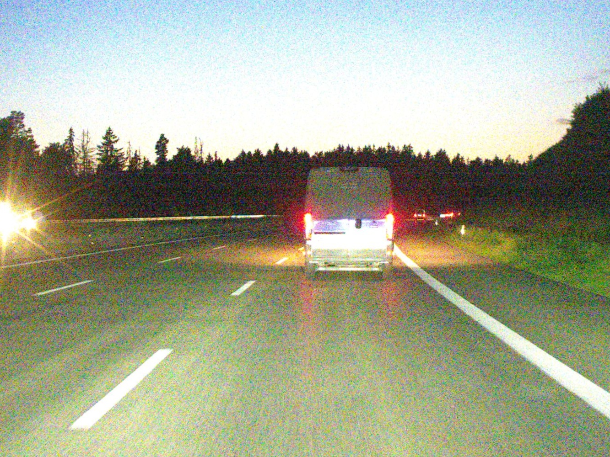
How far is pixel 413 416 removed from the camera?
11.7 meters

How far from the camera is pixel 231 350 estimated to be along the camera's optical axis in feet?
55.5

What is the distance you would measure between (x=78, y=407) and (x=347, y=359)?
4.51m

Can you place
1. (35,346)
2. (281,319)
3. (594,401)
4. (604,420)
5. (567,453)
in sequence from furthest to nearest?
1. (281,319)
2. (35,346)
3. (594,401)
4. (604,420)
5. (567,453)

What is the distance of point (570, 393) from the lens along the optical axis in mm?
13396

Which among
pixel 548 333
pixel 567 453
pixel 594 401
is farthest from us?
pixel 548 333

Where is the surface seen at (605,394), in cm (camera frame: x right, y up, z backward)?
(255, -140, -1327)

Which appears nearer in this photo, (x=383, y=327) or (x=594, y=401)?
(x=594, y=401)

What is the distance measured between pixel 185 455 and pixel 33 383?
14.1 feet

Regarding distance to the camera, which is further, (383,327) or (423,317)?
(423,317)

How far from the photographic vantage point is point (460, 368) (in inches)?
604

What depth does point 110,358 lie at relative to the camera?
1602cm

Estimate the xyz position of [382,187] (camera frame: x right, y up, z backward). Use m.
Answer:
(1.67, 0.89, -33.57)

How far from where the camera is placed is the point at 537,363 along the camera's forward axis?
15948mm

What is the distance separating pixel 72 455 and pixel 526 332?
10.8 m

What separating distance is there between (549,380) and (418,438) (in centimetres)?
379

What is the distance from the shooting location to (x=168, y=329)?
1983cm

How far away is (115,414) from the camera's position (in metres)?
11.7

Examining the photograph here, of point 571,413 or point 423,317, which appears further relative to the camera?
point 423,317

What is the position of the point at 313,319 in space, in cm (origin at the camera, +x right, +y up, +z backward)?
(12, -127, -2196)

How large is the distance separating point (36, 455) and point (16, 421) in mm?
1537

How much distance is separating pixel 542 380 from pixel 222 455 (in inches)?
203

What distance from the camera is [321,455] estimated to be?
32.7ft
